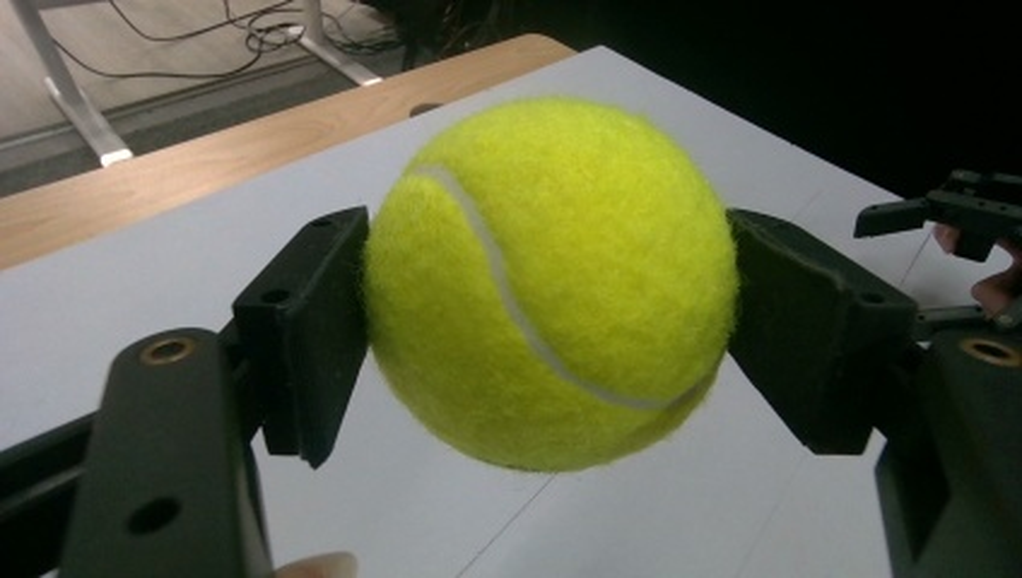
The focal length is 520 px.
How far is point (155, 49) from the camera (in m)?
1.747
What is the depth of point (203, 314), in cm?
29.8
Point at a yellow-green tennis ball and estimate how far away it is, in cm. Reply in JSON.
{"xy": [550, 275], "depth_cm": 7.8}
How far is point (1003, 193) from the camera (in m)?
0.325
